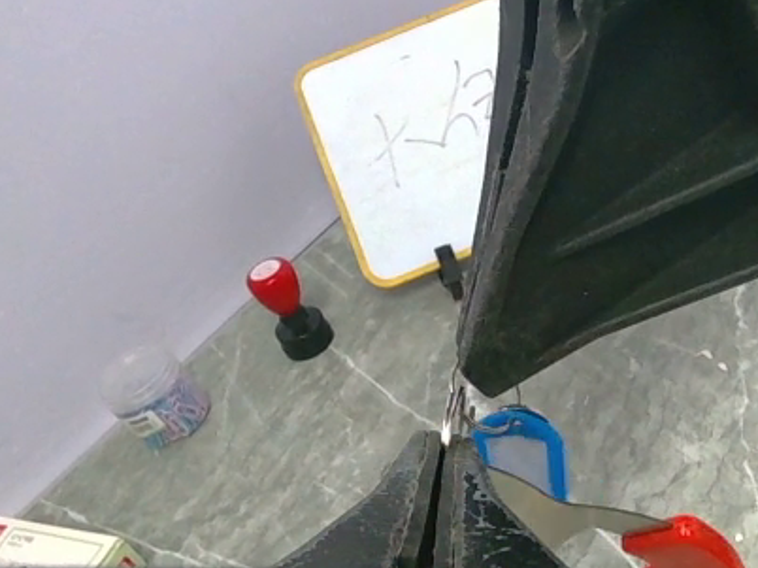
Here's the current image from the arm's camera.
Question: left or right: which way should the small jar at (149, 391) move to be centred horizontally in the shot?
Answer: right

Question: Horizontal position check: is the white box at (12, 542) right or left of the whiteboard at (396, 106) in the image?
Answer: left

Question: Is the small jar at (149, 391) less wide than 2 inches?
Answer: No.

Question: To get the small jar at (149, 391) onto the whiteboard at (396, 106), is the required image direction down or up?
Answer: up

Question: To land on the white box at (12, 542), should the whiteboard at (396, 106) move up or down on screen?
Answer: down

